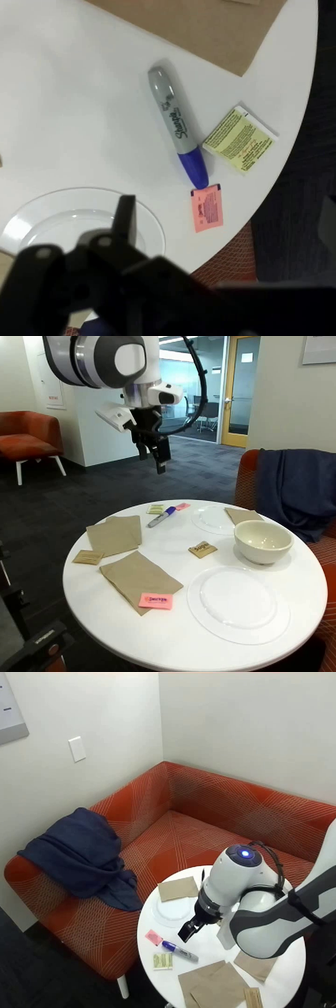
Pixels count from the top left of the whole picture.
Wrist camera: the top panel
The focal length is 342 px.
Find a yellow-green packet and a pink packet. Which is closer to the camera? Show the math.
Yellow-green packet: at (240, 140), depth ≈ 37.0 cm
Pink packet: at (208, 209), depth ≈ 40.9 cm
Comparison: 37.0 < 40.9
Closer to the camera: yellow-green packet
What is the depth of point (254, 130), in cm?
36.7
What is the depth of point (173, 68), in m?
0.31
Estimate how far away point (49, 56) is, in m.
0.28
